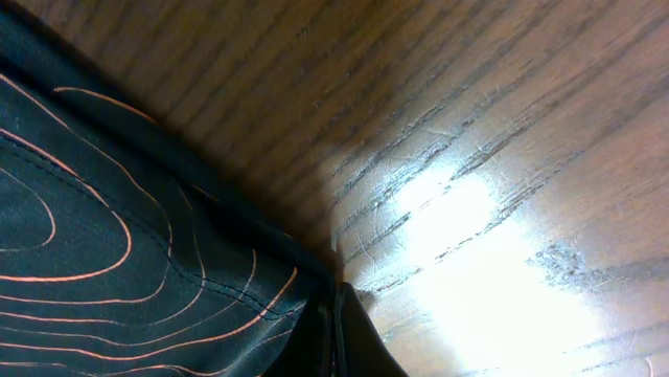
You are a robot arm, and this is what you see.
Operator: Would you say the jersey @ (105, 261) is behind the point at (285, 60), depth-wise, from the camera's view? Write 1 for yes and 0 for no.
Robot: 1
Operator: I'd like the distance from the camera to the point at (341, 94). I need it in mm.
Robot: 73 mm
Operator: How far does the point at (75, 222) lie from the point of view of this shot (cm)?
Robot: 8.9 cm
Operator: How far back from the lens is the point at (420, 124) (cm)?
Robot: 7.6 cm
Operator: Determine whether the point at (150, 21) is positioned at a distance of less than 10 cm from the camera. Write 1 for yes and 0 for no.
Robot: 1
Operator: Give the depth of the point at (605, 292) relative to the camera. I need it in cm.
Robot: 10.0 cm
